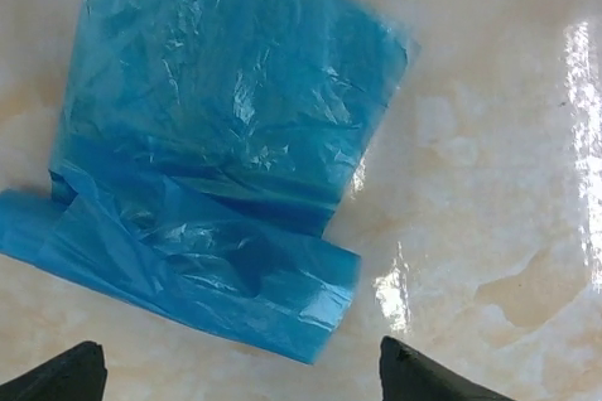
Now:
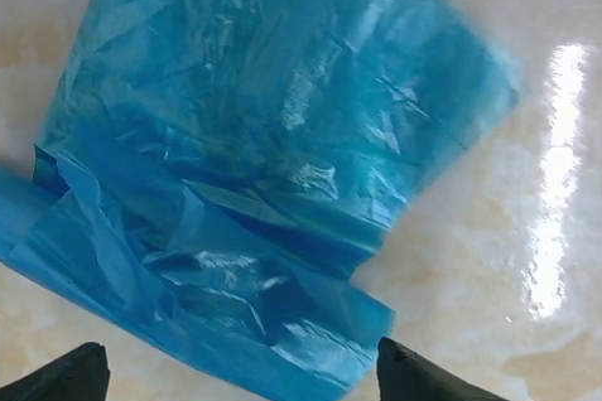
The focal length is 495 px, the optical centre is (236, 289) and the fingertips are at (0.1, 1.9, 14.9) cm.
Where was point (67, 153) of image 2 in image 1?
[67, 161]
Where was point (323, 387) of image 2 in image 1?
[310, 330]
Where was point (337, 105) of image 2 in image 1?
[278, 92]
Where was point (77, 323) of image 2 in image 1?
[102, 315]
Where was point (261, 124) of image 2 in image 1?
[221, 119]
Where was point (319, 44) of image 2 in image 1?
[252, 47]
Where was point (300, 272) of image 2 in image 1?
[269, 231]
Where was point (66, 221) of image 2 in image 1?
[77, 221]
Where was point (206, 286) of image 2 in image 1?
[191, 252]
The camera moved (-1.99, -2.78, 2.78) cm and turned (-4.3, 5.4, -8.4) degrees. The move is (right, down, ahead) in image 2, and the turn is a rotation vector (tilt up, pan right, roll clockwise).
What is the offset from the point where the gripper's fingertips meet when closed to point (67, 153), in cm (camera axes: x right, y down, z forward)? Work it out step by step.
Same point in image 1: (67, 161)
Lens distortion: small
Without the rotation = (67, 161) rotated by (4.3, -5.4, 8.4) degrees = (33, 86)
Shift in y = 86 − 153 = -67 px
Pixels from centre = 86 − 289 = -203 px
Depth = (focal length × move down − pixels from centre × move ahead) ÷ shift = (495 × (-2.78) − (-203) × 2.78) ÷ (-67) = (-1376.1 − (-564.34)) ÷ (-67) = -811.76 ÷ (-67) = 12.1 cm
Right of the camera = (x − centre x) × depth ÷ focal length = (67 − 236) × 12.1 ÷ 495 = -4.1 cm
Down from the camera = (y − centre y) × depth ÷ focal length = (153 − 289) × 12.1 ÷ 495 = -3.3 cm
Offset = (right, down, depth) − fingertips = (-4.1, -3.3, 12.1) − (0.1, 1.9, 14.9) = (-4.2, -5.2, -2.8) cm
Between the fingers? no
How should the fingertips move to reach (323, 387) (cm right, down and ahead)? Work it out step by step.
Same point in image 1: (310, 330)
Lens distortion: small
Without the rotation = (310, 330) rotated by (4.3, -5.4, 8.4) degrees = (259, 299)
Shift in y = 299 − 387 = -88 px
Pixels from centre = 299 − 289 = 10 px
Depth = (focal length × move down − pixels from centre × move ahead) ÷ shift = (495 × (-2.78) − 10 × 2.78) ÷ (-88) = (-1376.1 − 27.8) ÷ (-88) = -1403.9 ÷ (-88) = 16.0 cm
Right of the camera = (x − centre x) × depth ÷ focal length = (323 − 236) × 16.0 ÷ 495 = 2.8 cm
Down from the camera = (y − centre y) × depth ÷ focal length = (387 − 289) × 16.0 ÷ 495 = 3.2 cm
Offset = (right, down, depth) − fingertips = (2.8, 3.2, 16.0) − (0.1, 1.9, 14.9) = (2.7, 1.3, 1.1) cm
Between the fingers? maybe
